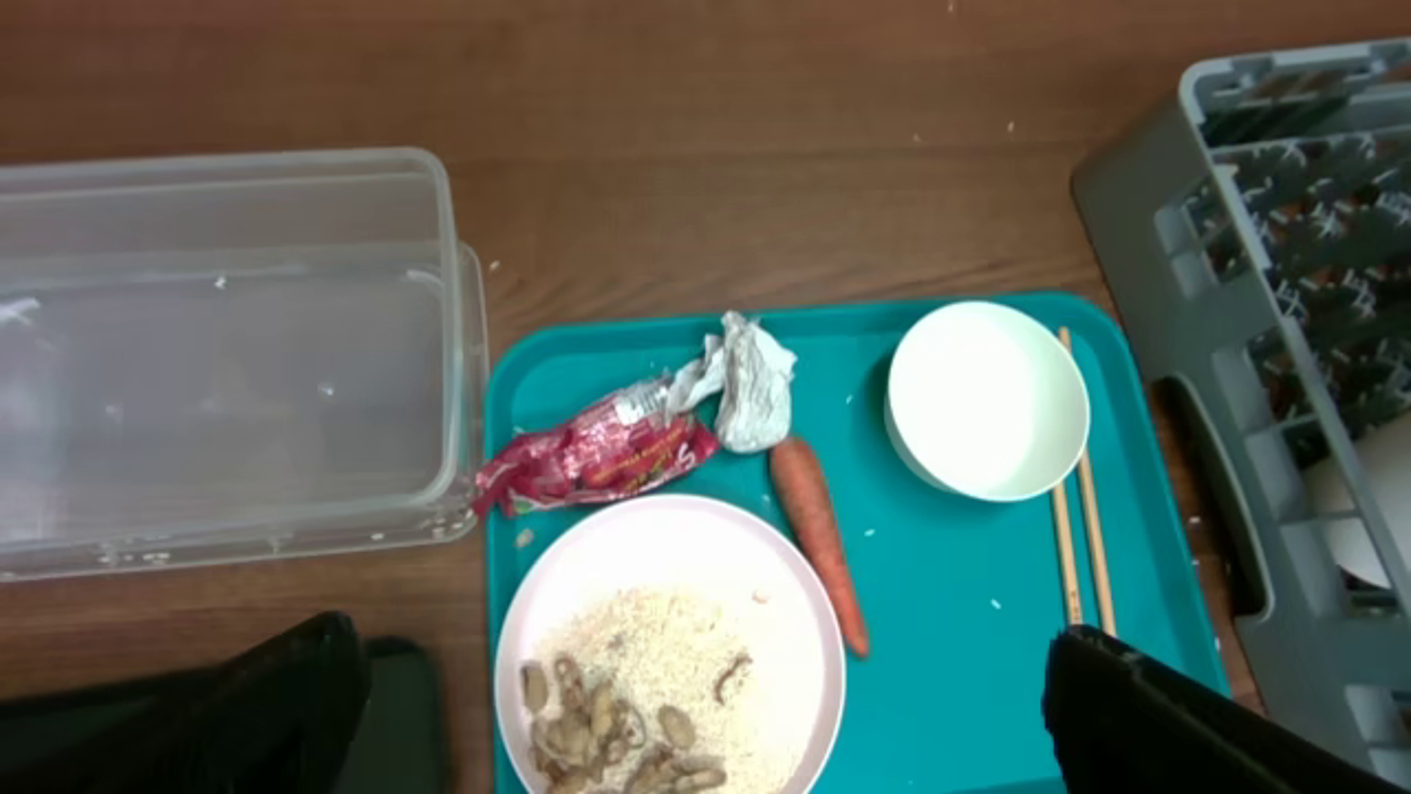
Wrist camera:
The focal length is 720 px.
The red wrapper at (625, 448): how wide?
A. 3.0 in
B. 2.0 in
B
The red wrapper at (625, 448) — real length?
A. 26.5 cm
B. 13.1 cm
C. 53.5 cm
B
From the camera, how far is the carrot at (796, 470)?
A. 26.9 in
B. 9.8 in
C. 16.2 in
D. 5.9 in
C
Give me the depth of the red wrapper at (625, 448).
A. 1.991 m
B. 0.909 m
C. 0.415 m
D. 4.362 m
C
